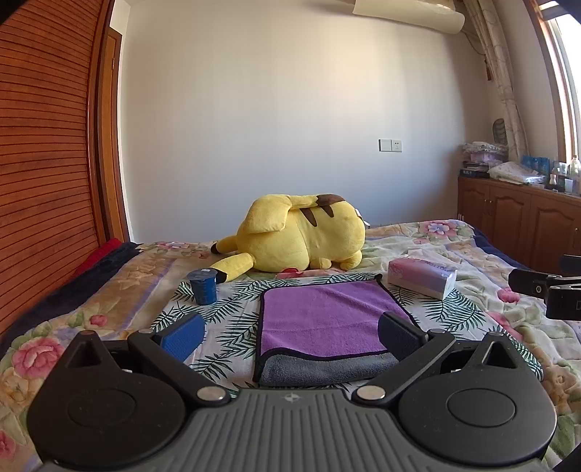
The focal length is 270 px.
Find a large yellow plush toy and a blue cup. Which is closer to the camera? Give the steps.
Large yellow plush toy: at (285, 231), depth ≈ 75.2 cm
Blue cup: at (202, 279), depth ≈ 54.9 cm
Comparison: 54.9 < 75.2
Answer: blue cup
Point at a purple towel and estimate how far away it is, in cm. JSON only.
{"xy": [317, 333], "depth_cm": 44.8}
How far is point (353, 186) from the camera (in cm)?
175.2
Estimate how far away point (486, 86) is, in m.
1.475
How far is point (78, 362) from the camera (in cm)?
6.7
